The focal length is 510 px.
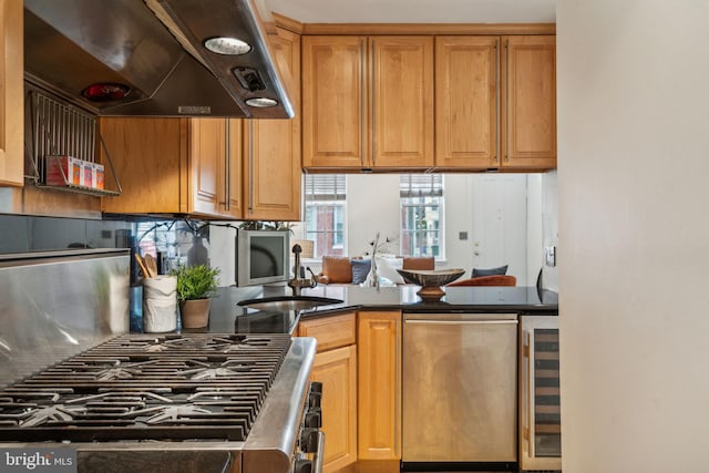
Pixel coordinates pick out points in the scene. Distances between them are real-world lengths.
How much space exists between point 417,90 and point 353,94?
38 cm

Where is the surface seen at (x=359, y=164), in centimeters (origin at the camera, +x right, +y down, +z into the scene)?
(3, -43, 302)

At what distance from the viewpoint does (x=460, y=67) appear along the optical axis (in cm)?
303

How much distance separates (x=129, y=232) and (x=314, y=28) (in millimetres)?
1771

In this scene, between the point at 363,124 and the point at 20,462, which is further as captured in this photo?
the point at 363,124

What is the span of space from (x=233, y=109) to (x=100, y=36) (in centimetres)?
52

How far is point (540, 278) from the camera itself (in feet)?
11.4

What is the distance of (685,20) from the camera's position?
0.84 meters

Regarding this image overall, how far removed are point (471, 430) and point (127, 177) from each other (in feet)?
6.48

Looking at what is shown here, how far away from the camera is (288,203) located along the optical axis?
2916 mm

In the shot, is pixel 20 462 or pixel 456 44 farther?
pixel 456 44

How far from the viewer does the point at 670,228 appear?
0.88m

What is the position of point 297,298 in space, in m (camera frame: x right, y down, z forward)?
(-0.31, 0.34, 2.75)

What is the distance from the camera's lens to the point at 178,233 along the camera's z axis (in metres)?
2.37

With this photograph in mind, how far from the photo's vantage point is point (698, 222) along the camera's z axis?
2.63 feet

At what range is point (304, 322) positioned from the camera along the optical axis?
2223mm

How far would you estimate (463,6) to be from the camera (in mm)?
2855

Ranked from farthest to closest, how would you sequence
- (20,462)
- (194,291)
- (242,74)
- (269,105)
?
(194,291), (269,105), (242,74), (20,462)

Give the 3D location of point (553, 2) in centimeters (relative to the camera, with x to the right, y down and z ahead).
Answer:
(110, -130, 282)

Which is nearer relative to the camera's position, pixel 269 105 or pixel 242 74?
pixel 242 74

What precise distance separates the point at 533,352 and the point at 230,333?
1546 millimetres

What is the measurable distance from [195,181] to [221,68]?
2.20 feet

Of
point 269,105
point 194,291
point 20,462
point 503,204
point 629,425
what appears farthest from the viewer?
point 503,204
